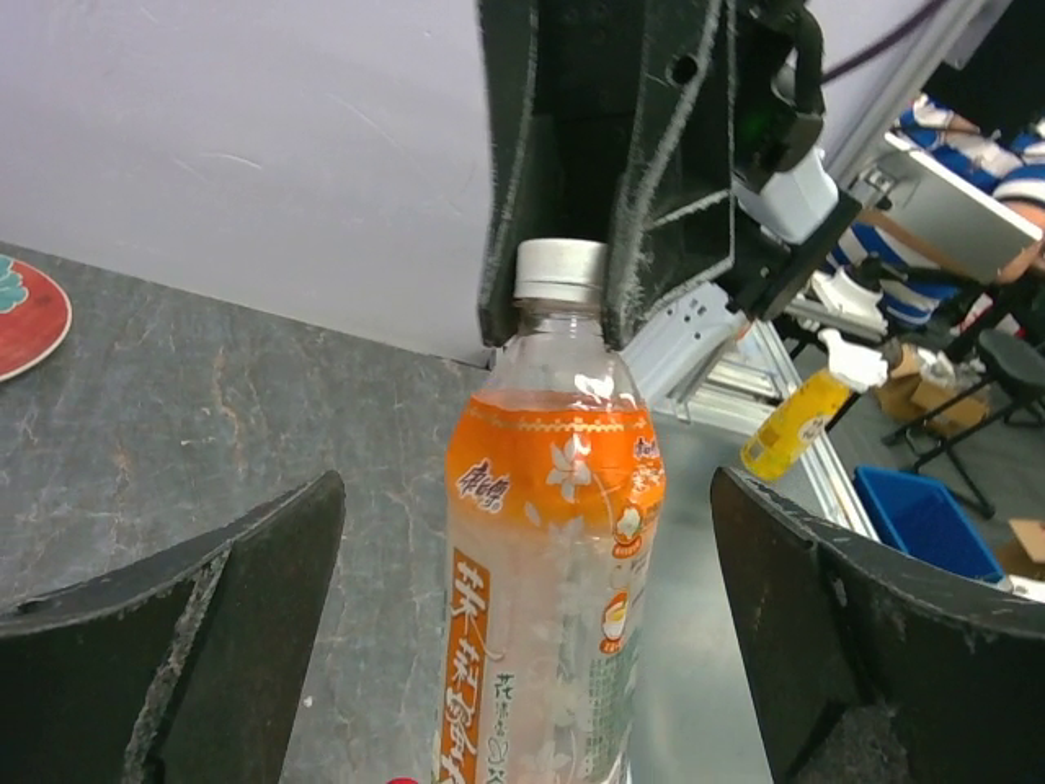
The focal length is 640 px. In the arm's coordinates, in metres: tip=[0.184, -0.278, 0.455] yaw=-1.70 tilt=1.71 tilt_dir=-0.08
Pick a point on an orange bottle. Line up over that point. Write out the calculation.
Orange bottle: pixel (552, 458)
Where the gripper would land: (524, 474)
Error right in the image ≈ 0.006 m
Error up in the image ≈ 0.003 m
Image right, in the arm's axes = (cos(yaw), sin(yaw)) = (cos(-1.70), sin(-1.70)) = (-0.129, -0.992)
Image up, in the arm's axes = (-sin(yaw), cos(yaw)) = (0.992, -0.129)
Move = error right * image right + error up * image up = 0.006 * (-0.129, -0.992) + 0.003 * (0.992, -0.129) = (0.002, -0.006) m
Goal = tip + move = (0.184, -0.278) + (0.002, -0.006) = (0.186, -0.284) m
Distance to move = sqrt(0.002^2 + (-0.006)^2) = 0.006 m
Already lined up (within 0.02 m)? 0.006 < 0.02, so yes
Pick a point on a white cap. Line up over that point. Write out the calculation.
White cap: pixel (564, 270)
Where the gripper would land: (524, 474)
Error right in the image ≈ 0.002 m
Error up in the image ≈ 0.048 m
Image right, in the arm's axes = (cos(yaw), sin(yaw)) = (cos(-1.70), sin(-1.70)) = (-0.129, -0.992)
Image up, in the arm's axes = (-sin(yaw), cos(yaw)) = (0.992, -0.129)
Move = error right * image right + error up * image up = 0.002 * (-0.129, -0.992) + 0.048 * (0.992, -0.129) = (0.047, -0.008) m
Goal = tip + move = (0.184, -0.278) + (0.047, -0.008) = (0.231, -0.286) m
Distance to move = sqrt(0.047^2 + (-0.008)^2) = 0.048 m
Already lined up (within 0.02 m)? 0.048 >= 0.02, so no
